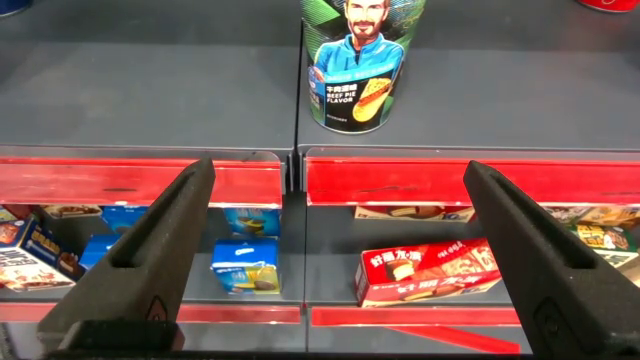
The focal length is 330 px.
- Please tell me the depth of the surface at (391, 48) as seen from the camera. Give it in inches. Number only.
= 8.0
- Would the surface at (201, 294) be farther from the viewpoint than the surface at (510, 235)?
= Yes
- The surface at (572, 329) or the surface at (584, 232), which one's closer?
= surface at (572, 329)
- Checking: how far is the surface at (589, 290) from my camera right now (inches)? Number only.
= 2.8
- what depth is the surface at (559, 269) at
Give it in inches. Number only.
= 3.0
